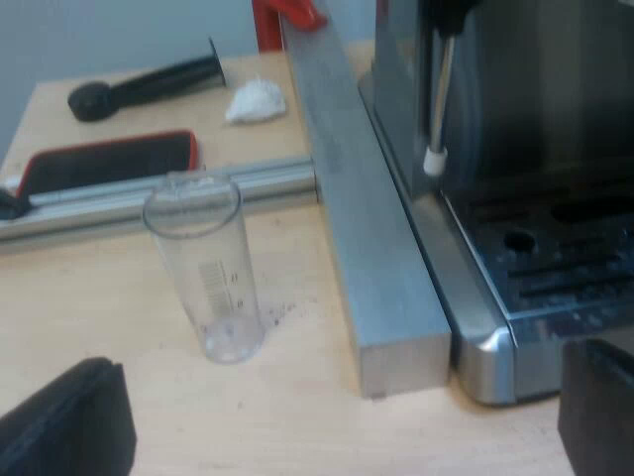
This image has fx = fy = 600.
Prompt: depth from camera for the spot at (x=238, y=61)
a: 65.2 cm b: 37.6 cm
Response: a

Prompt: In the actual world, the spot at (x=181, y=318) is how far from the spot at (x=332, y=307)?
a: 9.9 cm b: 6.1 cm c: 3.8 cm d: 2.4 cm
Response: a

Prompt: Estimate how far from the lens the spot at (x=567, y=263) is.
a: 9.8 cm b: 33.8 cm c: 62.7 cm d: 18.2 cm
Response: b

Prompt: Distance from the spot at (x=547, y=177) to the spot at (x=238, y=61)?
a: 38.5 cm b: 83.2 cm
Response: a

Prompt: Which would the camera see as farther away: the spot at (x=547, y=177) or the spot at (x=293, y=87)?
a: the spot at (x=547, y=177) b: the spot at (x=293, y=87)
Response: b

